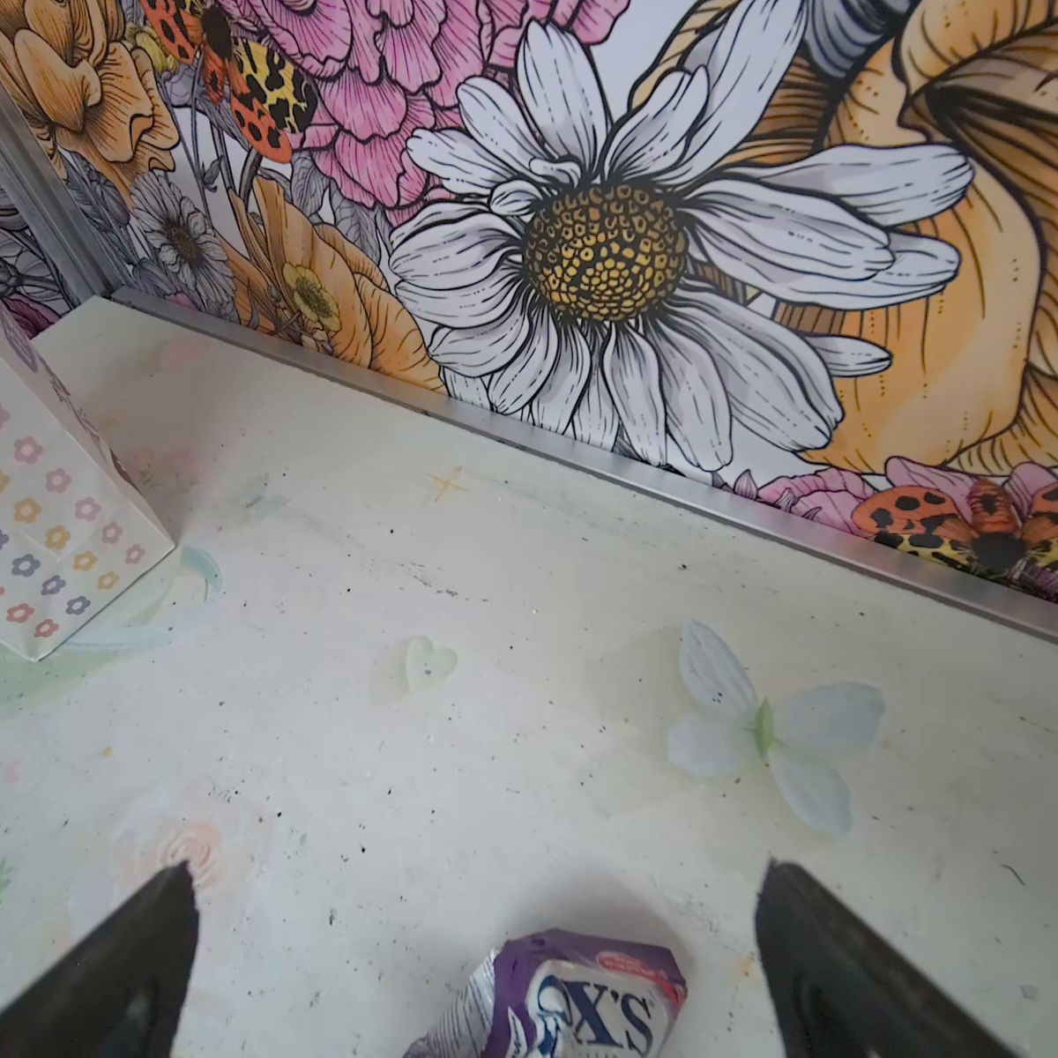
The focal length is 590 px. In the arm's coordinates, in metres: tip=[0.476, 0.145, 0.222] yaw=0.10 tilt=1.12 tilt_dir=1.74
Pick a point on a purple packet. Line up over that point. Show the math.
Purple packet: at (571, 1003)
Spot straight below the gripper: (529, 978)
Error right in the image ≈ 0.015 m
Error up in the image ≈ -0.008 m
Image right, in the arm's axes = (cos(yaw), sin(yaw)) = (cos(0.10), sin(0.10)) = (0.995, 0.100)
Image up, in the arm's axes = (-sin(yaw), cos(yaw)) = (-0.100, 0.995)
Move = error right * image right + error up * image up = 0.015 * (0.995, 0.100) + (-0.008) * (-0.100, 0.995) = (0.016, -0.006) m
Goal = tip + move = (0.476, 0.145) + (0.016, -0.006) = (0.492, 0.139) m
Length of the move = sqrt(0.016^2 + (-0.006)^2) = 0.017 m
Lined up before moving (within 0.02 m)? 0.017 < 0.02, so yes
